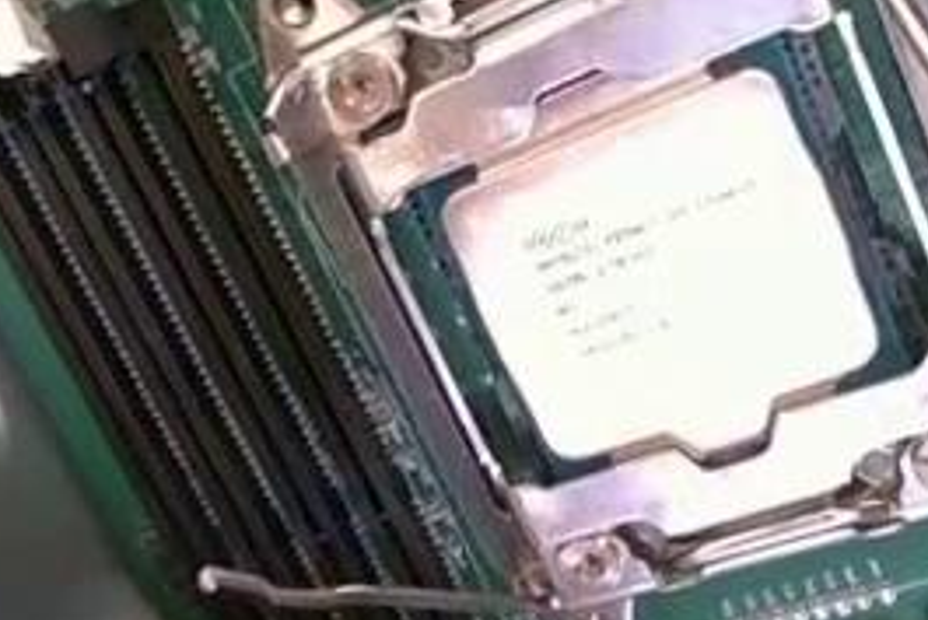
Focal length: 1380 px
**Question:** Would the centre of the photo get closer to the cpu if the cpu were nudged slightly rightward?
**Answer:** no

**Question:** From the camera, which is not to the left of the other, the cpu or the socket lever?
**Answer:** the cpu

